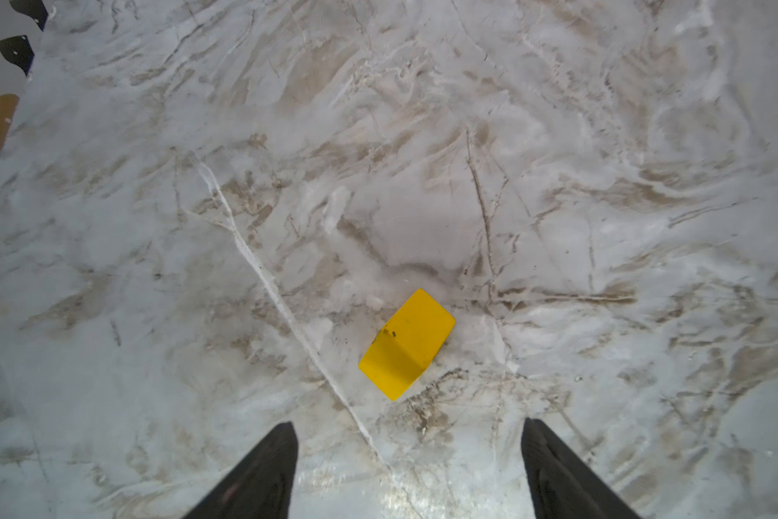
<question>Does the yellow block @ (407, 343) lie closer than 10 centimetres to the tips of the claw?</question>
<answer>Yep</answer>
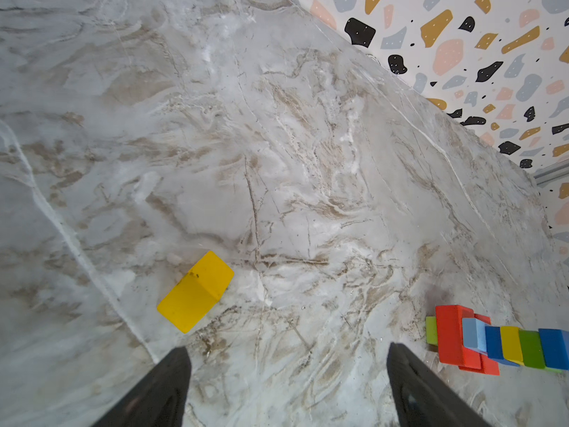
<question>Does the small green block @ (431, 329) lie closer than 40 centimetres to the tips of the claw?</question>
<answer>Yep</answer>
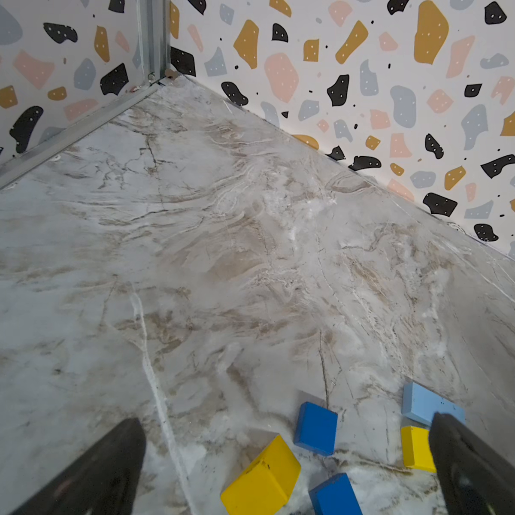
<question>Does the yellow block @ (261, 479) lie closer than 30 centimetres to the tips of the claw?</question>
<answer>Yep</answer>
